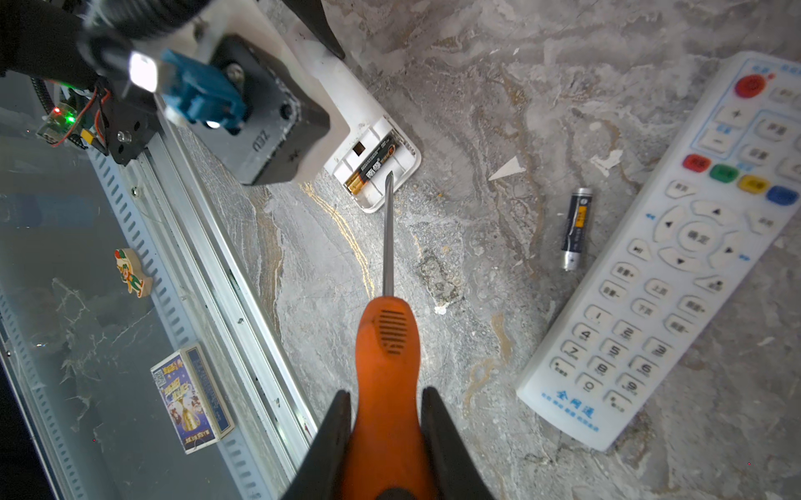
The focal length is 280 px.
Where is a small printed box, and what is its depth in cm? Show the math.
Pixel: (182, 376)
Edges: (173, 353), (211, 443)
Size in pixels = √((211 − 173)² + (443 − 353)²) = 98 px
Actual size ≈ 8.8 cm
Depth = focal length × actual size / size in pixels = 280 × 8.8 / 98 = 25.1 cm
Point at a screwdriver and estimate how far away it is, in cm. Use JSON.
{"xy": [388, 464], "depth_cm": 6.5}
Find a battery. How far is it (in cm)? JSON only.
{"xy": [582, 195], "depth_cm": 15.4}
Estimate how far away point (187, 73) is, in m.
0.07
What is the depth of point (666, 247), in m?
0.13
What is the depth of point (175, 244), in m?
0.28
